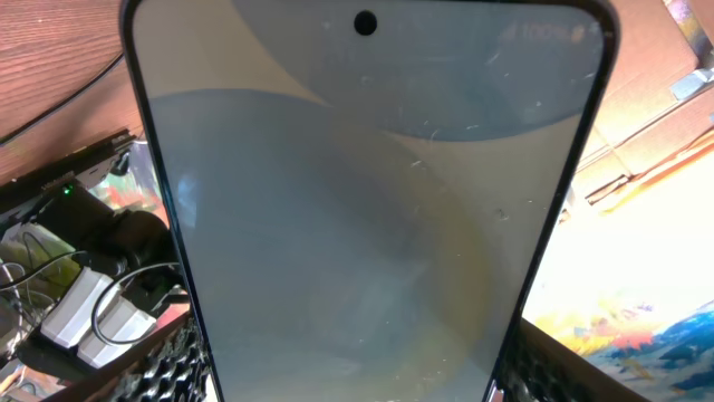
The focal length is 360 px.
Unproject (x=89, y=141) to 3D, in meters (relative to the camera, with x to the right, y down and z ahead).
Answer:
(-0.356, -0.080, 0.476)

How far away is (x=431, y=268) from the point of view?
0.074 meters

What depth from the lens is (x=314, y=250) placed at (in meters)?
0.073

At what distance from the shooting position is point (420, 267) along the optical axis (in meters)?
0.074

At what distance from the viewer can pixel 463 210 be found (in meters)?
0.067

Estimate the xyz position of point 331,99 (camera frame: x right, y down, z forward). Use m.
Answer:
(-0.004, -0.016, 0.058)

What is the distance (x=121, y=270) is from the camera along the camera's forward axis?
0.420 m

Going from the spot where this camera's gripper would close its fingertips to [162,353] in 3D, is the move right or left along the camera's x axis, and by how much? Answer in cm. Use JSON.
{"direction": "left", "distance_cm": 3.8}

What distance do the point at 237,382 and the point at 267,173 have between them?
0.062 m

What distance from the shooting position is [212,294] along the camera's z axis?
0.080 m

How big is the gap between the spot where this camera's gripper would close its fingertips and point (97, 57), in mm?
404

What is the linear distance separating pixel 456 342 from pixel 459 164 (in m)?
0.045

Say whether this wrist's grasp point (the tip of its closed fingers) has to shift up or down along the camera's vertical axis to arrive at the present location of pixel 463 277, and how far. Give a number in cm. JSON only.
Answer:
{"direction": "up", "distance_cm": 1.8}

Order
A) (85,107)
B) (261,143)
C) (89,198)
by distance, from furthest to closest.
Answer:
(89,198) → (85,107) → (261,143)

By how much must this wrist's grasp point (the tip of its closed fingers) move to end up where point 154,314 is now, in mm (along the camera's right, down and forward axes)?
(-261, 111, 367)

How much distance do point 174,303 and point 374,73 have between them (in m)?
0.501

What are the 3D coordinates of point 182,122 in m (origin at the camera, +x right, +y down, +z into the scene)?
(-0.030, -0.013, 0.061)

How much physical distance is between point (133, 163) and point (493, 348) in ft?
2.238

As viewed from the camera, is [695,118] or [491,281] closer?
[491,281]

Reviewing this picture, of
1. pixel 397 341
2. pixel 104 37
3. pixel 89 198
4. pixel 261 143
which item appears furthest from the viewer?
pixel 89 198

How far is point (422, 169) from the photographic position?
6.3cm

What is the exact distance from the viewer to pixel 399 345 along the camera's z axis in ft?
0.280

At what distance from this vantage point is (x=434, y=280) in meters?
0.076

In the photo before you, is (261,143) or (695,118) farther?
(695,118)

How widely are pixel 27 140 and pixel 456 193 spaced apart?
46.3 cm
